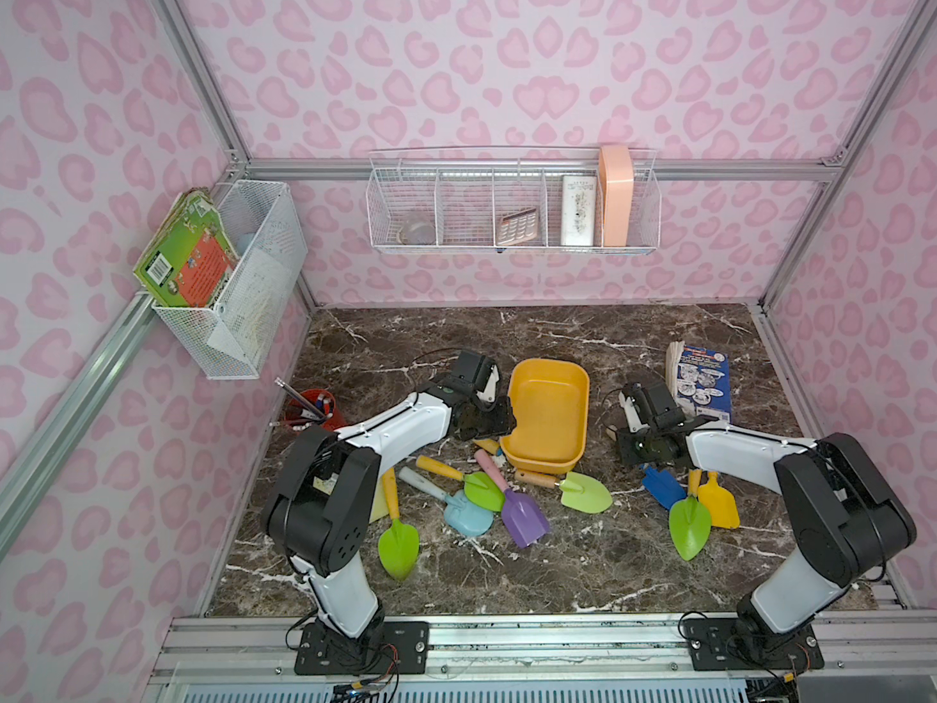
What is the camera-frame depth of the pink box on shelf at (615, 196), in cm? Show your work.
Physical span: about 18.4 cm
Edges: (615, 144), (615, 247)
Apparent span = 247 - 144 = 103 px
Focal length: about 480 px
Depth = focal length * physical span / apparent span = 480 * 18.4 / 103 = 85.7 cm
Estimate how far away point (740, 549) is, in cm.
84.9
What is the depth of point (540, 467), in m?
0.906
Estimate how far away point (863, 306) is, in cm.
96.1
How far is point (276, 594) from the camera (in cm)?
80.9
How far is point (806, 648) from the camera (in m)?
0.740
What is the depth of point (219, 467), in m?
0.916
